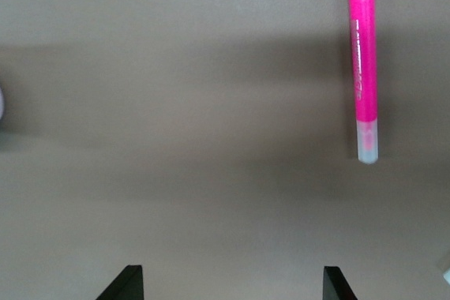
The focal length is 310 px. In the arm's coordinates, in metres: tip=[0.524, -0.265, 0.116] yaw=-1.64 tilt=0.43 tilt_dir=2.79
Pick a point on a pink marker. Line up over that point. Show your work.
Pink marker: at (362, 13)
Spot straight below the gripper: (258, 163)
Error right in the picture ≈ 0.071 m
Error up in the picture ≈ 0.119 m
Picture right, in the arm's axes = (cos(yaw), sin(yaw)) = (cos(-1.64), sin(-1.64)) = (-0.069, -0.998)
Picture up, in the arm's axes = (-sin(yaw), cos(yaw)) = (0.998, -0.069)
Move = error right × picture right + error up × picture up = 0.071 × (-0.069, -0.998) + 0.119 × (0.998, -0.069) = (0.114, -0.079) m
Target = tip + move = (0.524, -0.265) + (0.114, -0.079) = (0.638, -0.344) m
Distance to move = √(0.114² + (-0.079)²) = 0.139 m
Lined up already (within 0.02 m)? 0.139 ≥ 0.02, so no
